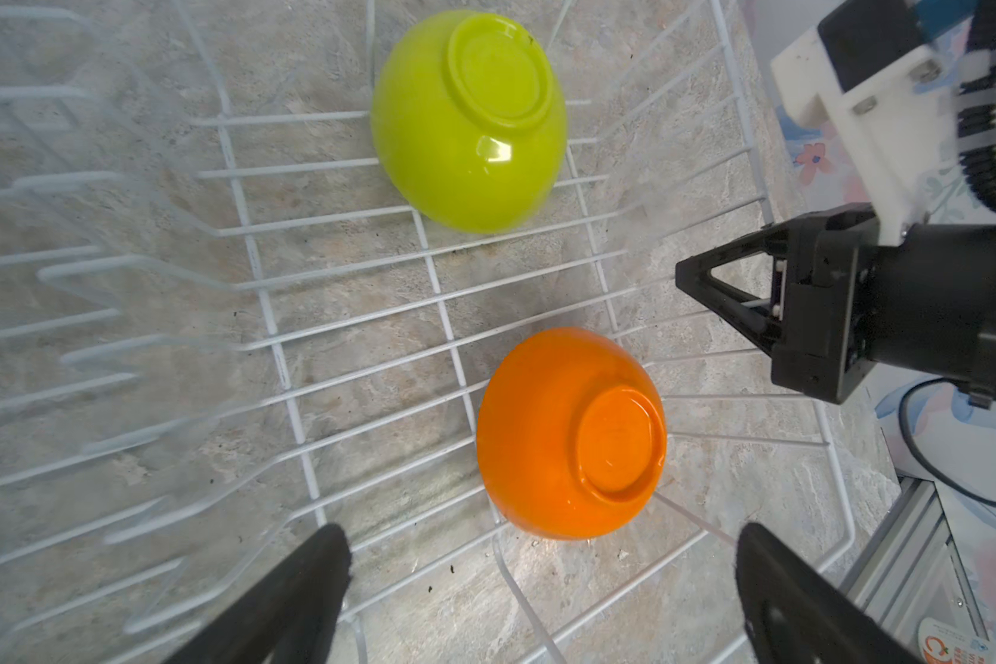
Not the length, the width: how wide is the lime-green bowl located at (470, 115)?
about 9.1 centimeters
